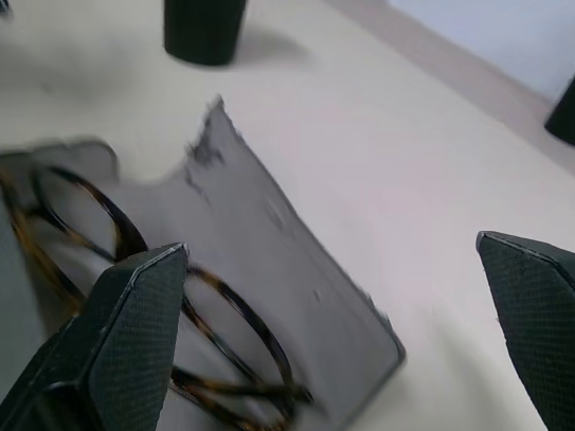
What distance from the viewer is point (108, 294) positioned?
6.9 cm

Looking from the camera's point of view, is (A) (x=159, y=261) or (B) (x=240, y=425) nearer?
(A) (x=159, y=261)

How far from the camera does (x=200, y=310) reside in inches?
6.02

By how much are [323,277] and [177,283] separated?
0.292 ft

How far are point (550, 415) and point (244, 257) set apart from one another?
126 millimetres

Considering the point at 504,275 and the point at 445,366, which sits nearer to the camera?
the point at 504,275

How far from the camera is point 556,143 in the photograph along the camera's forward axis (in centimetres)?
44.9

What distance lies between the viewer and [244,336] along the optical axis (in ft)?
0.486

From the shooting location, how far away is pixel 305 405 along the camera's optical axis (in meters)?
0.134

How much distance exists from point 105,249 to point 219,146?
0.285ft

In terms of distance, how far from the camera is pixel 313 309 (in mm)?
161

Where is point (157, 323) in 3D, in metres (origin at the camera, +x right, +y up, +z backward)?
(-0.025, -0.021, -0.080)

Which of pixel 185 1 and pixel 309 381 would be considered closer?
pixel 309 381

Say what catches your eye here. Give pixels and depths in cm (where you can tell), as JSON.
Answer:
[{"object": "case", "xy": [276, 231], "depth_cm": 19.2}, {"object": "glasses", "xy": [118, 241]}]

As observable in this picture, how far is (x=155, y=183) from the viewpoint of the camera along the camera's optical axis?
0.670 ft

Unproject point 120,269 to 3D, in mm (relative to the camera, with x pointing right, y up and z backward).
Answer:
(-31, -10, -77)

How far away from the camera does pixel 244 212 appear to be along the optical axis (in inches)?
7.84
